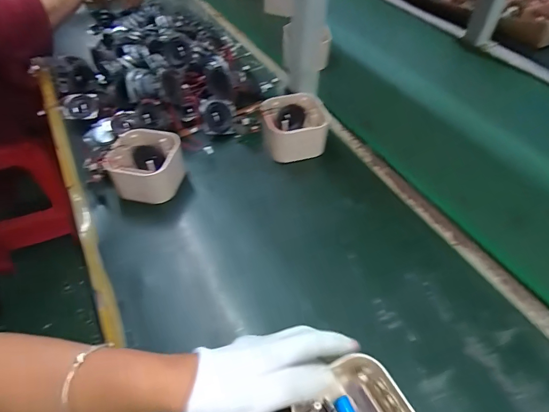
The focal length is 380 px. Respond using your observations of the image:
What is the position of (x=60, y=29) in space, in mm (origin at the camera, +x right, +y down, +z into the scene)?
(-494, -407, 835)

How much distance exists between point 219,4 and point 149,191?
0.767m

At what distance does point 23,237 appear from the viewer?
1.135 m

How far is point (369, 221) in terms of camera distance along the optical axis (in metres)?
0.503

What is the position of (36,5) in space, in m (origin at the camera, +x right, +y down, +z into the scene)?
(-0.434, -0.365, 0.656)

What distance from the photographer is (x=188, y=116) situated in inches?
24.35

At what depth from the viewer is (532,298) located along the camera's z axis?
436mm

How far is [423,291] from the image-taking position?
437 millimetres

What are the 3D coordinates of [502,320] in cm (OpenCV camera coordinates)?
(24.2, 12.1, 41.4)

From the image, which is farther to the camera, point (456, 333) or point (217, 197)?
point (217, 197)

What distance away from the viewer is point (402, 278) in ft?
1.461

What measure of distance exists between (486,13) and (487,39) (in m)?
0.054

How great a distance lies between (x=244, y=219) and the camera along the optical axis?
19.36 inches

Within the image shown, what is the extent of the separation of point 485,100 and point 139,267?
714 mm

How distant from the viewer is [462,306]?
42.7cm

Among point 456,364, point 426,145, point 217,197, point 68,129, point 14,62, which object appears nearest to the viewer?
point 456,364

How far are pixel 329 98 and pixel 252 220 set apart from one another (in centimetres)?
40.4

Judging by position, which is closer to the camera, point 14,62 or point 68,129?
point 68,129

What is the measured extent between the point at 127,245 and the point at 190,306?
12.8cm

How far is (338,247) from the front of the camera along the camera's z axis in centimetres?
47.0

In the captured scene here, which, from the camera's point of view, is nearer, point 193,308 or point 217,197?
point 193,308

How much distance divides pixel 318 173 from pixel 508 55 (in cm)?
54.1

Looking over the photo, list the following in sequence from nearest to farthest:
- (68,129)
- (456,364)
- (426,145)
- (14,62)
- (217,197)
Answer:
1. (456,364)
2. (217,197)
3. (68,129)
4. (426,145)
5. (14,62)
